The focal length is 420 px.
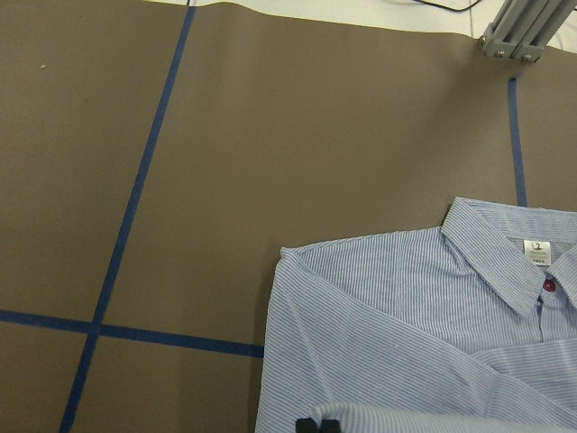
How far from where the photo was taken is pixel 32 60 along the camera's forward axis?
0.485m

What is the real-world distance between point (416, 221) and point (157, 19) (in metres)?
0.393

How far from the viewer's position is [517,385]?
13.83 inches

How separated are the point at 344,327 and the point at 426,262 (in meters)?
0.104

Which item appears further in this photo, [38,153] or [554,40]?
[554,40]

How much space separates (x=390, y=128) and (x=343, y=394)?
0.279 m

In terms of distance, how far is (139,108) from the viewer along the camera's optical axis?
0.463 metres

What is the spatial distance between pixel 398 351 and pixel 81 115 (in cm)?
40.5

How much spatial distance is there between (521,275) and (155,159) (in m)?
0.380

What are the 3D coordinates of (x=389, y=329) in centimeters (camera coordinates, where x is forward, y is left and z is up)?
(36.9, -8.8, -9.7)

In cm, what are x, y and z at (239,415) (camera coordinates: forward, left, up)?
(34.7, 4.1, -16.3)

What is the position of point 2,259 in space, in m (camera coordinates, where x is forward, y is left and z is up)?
(0.393, 0.270, -0.038)

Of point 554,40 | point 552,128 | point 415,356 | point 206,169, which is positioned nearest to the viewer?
point 415,356

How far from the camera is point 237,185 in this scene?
43.0cm

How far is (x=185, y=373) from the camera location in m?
0.359

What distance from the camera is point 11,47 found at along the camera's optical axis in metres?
0.492

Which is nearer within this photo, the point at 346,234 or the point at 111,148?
the point at 346,234

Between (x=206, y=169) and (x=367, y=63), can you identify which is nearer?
(x=206, y=169)

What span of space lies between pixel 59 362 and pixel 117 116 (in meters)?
0.255

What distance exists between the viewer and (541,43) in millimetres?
486

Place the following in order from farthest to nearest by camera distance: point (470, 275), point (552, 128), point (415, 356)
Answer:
1. point (552, 128)
2. point (470, 275)
3. point (415, 356)

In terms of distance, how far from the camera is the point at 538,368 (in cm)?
35.8

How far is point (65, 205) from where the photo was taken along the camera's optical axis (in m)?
0.416
